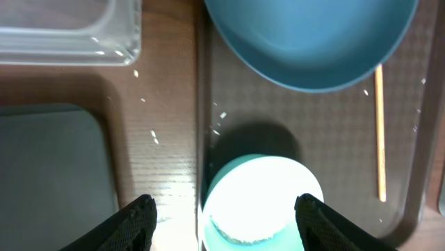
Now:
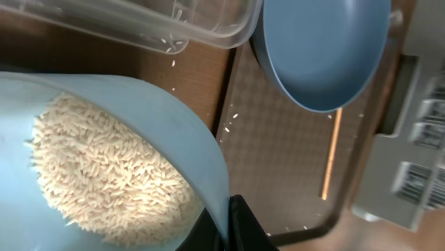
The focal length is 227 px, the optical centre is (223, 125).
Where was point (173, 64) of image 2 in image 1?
[136, 74]
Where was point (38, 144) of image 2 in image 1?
out of view
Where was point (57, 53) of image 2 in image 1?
[23, 89]
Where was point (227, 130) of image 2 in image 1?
[215, 132]
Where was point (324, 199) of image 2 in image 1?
[383, 200]
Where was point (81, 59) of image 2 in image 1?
[46, 90]
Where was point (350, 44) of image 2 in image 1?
out of view
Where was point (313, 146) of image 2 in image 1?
[348, 134]
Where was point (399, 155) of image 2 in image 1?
out of view
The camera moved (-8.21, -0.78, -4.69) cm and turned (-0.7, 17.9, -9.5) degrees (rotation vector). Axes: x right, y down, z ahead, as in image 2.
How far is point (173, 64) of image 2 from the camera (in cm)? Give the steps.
Same point in image 1: (136, 74)
Lens distortion: small
Corrected for the turn = (136, 74) rotated by (0.7, -17.9, 9.5) degrees = (53, 38)
Parallax in x = 53 − 173 = -120 px
Pixels from centre = 53 − 223 = -170 px
Depth = (focal length × move right − pixels from centre × move ahead) ÷ parallax = (227 × (-8.21) − (-170) × (-4.69)) ÷ (-120) = (-1863.67 − 797.3) ÷ (-120) = -2660.97 ÷ (-120) = 22.2 cm
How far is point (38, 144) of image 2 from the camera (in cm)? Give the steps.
Same point in image 1: out of view, so can't triangulate
Depth ≈ 11.4 cm
